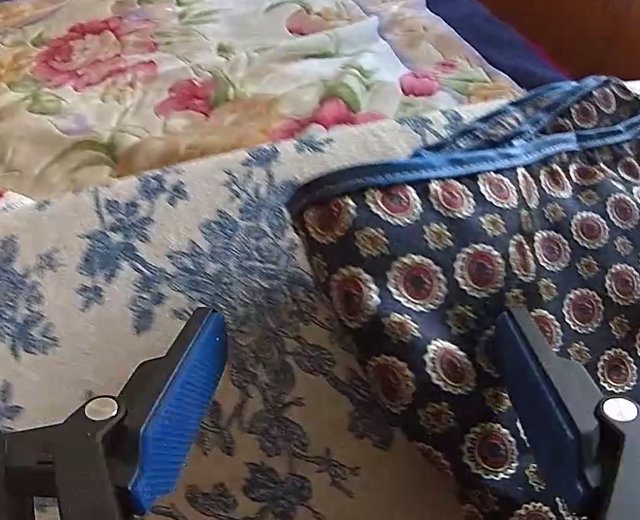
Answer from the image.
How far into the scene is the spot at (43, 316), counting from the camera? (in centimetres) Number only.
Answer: 15.7
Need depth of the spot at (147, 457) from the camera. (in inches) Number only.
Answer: 2.9
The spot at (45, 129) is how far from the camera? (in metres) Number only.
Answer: 0.566
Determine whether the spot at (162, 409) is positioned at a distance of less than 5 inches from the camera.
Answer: yes
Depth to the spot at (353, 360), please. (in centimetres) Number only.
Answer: 15.5
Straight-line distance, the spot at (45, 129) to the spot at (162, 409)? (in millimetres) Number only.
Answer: 639
